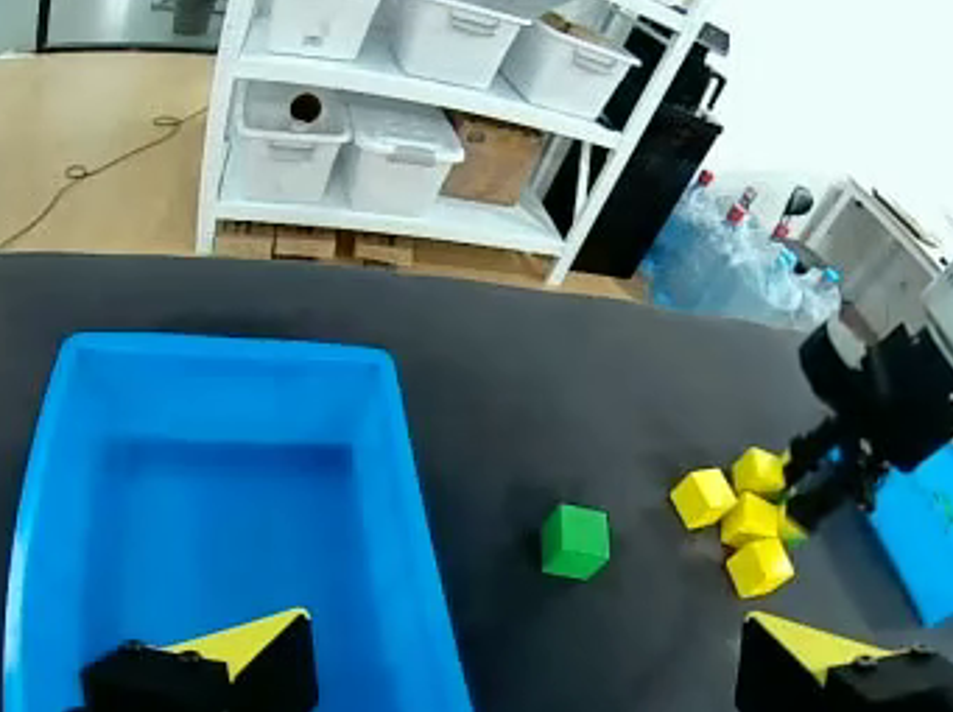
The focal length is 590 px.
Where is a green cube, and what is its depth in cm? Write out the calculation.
Location: (574, 534)
Endpoints: (575, 506), (575, 579)
Size in the image = 579 - 506 = 73 px
Real size: about 4.2 cm
Distance from the camera = focal length * real size / size in the image = 590 * 4.2 / 73 = 33.9 cm
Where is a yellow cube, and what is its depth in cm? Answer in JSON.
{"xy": [700, 498], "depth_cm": 38.7}
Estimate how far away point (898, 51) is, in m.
1.85
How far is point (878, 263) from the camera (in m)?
2.60
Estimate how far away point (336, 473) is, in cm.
31.3
